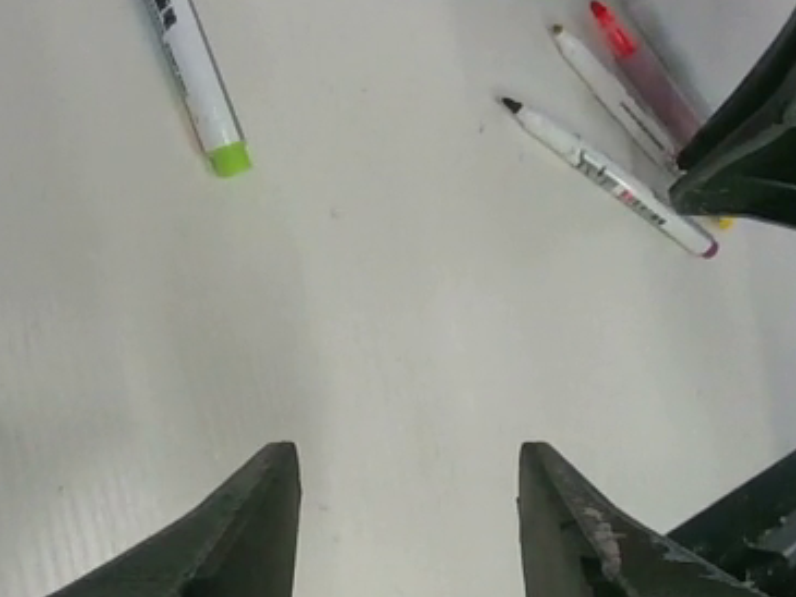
10 cm forward along the gripper axis — would that still leave it short of the pen at [559, 138]? (yes/no) Answer: yes
Relative to where the hand is now, is the pen at [559, 138] left or right? Answer: Confirmed: right.
